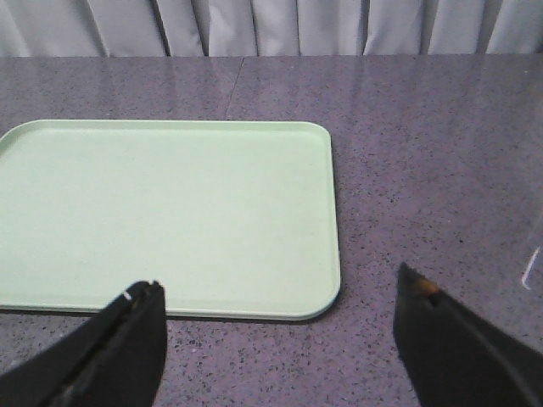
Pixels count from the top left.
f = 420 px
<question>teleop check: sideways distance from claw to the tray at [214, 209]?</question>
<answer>Approximately 5.6 centimetres to the left.</answer>
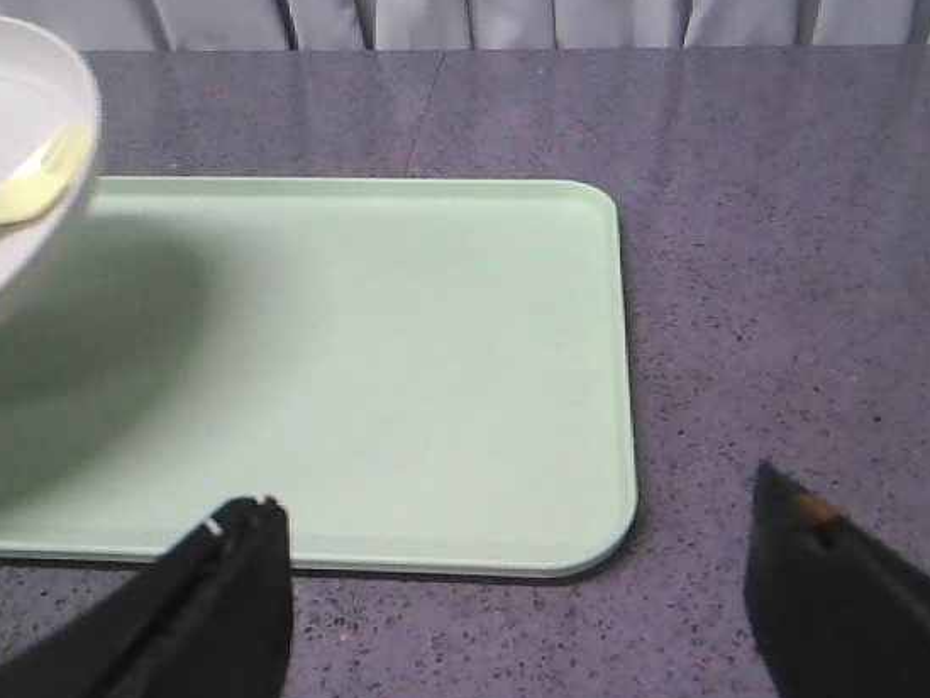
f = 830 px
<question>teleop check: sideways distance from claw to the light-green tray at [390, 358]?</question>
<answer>Approximately 5.4 centimetres to the left.</answer>
